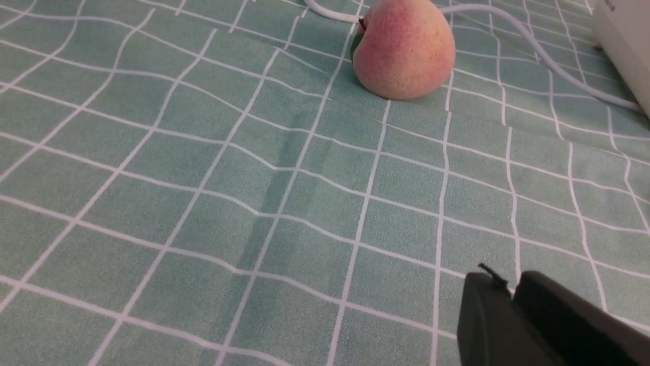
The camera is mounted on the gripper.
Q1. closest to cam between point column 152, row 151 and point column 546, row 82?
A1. point column 152, row 151

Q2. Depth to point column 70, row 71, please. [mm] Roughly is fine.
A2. 282mm

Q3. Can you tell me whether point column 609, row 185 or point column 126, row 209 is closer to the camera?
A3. point column 126, row 209

